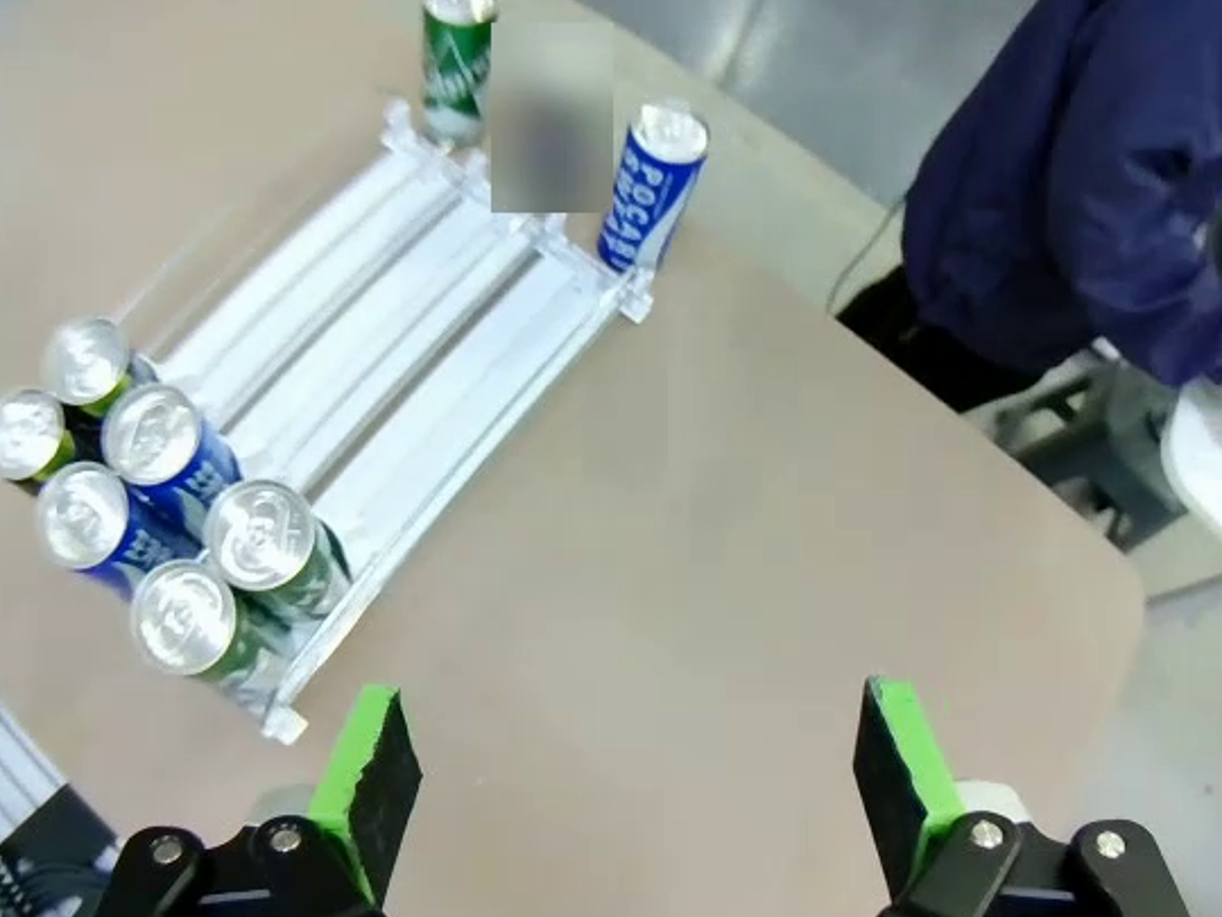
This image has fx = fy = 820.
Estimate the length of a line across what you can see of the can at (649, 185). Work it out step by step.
True span ≈ 4.8 cm
Opposite edges: (616, 175), (687, 198)
Apparent span = √((687 - 616)² + (198 - 175)²) = 75 px
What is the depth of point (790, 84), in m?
1.944
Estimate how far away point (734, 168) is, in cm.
179.8
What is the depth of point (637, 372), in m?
0.560
